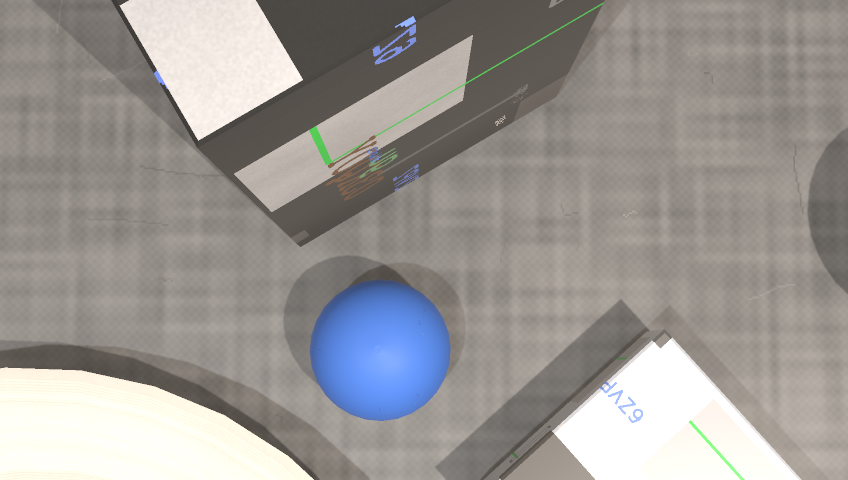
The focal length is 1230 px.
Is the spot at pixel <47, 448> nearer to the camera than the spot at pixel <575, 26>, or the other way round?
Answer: The spot at pixel <575, 26>
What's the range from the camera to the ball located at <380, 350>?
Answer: Approx. 32.8 centimeters
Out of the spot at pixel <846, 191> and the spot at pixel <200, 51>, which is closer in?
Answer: The spot at pixel <200, 51>
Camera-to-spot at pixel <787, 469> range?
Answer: Approx. 33.5 centimeters
